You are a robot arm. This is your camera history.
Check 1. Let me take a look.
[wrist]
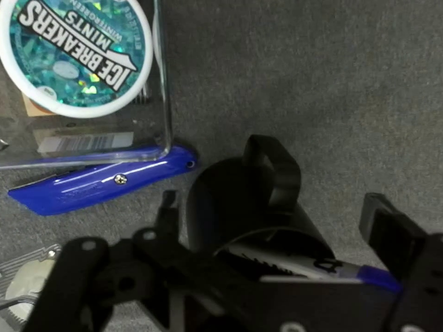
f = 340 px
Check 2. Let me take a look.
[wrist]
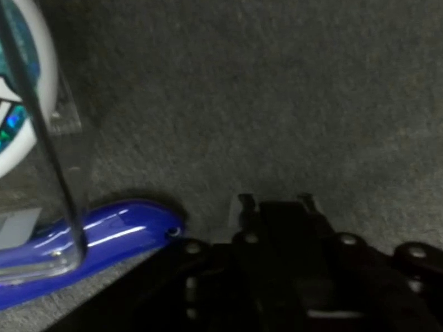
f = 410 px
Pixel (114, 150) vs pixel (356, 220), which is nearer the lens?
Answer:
Pixel (114, 150) is closer.
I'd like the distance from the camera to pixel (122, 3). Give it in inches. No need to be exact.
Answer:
6 in or so.
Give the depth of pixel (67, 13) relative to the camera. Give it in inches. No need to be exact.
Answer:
It's about 6 in away.
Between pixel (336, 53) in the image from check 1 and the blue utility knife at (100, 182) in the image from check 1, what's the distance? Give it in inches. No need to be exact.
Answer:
It's about 8 in.
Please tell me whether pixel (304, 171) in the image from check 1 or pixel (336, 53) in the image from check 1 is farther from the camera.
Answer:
Pixel (304, 171) in the image from check 1 is more distant.
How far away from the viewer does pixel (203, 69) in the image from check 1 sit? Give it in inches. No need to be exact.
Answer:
The camera is 9 in from pixel (203, 69) in the image from check 1.
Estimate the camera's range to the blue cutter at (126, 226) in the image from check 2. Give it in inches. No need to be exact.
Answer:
Estimated at 7 in.
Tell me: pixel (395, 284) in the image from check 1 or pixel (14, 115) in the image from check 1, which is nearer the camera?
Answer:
Pixel (395, 284) in the image from check 1 is nearer.
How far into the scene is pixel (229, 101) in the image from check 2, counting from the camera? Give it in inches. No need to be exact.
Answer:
The depth is 7 in.
